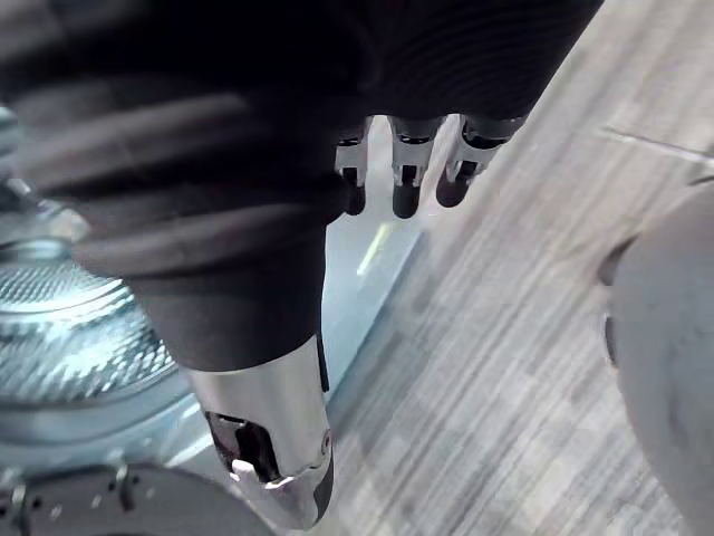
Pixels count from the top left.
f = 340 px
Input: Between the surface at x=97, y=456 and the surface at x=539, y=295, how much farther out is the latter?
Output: Close to 151mm.
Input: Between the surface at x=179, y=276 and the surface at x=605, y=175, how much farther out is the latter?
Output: Close to 458mm.
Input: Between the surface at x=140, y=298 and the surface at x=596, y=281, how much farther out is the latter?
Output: Close to 431mm.
